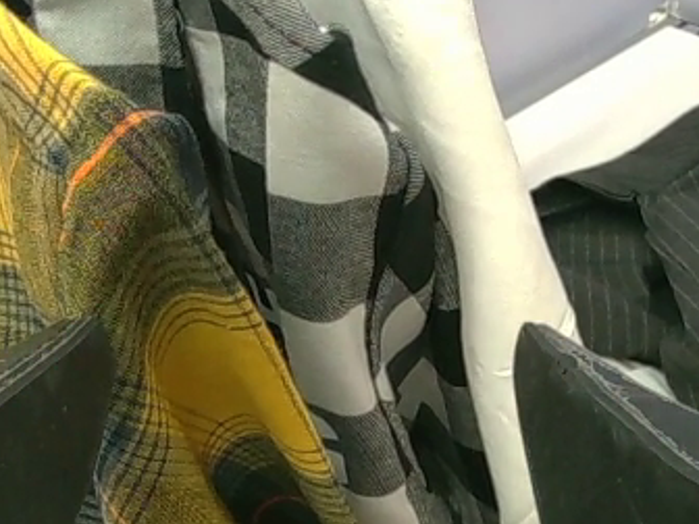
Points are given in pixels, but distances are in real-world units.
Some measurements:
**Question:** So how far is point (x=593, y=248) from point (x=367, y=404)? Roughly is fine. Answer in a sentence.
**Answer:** From point (x=593, y=248) to point (x=367, y=404) it is 0.45 m.

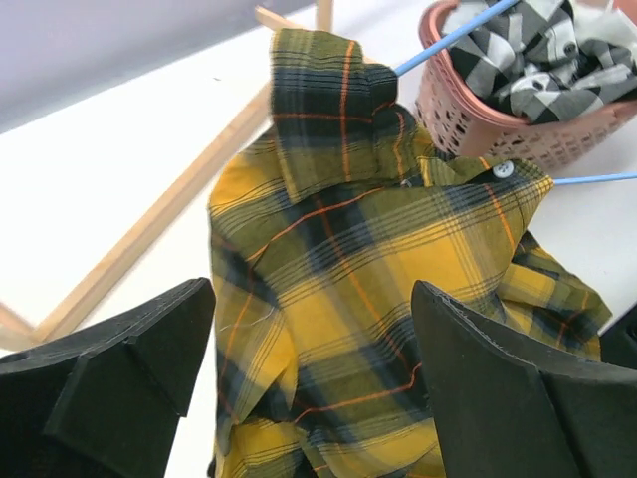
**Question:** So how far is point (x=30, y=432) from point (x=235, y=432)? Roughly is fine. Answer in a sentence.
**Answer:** From point (x=30, y=432) to point (x=235, y=432) it is 0.31 m.

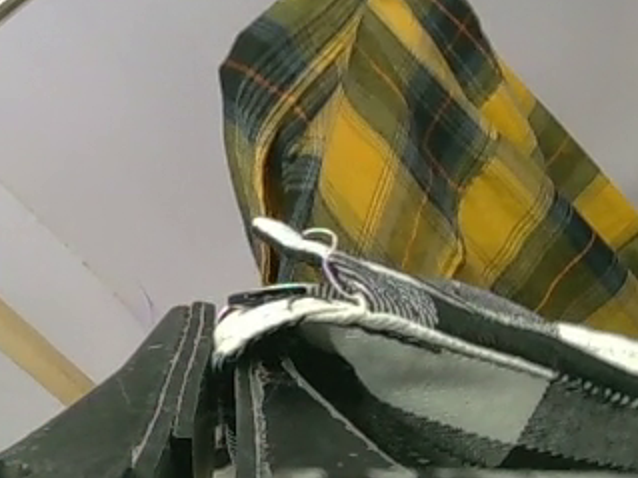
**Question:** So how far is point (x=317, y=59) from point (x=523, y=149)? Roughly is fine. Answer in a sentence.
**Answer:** From point (x=317, y=59) to point (x=523, y=149) it is 0.20 m.

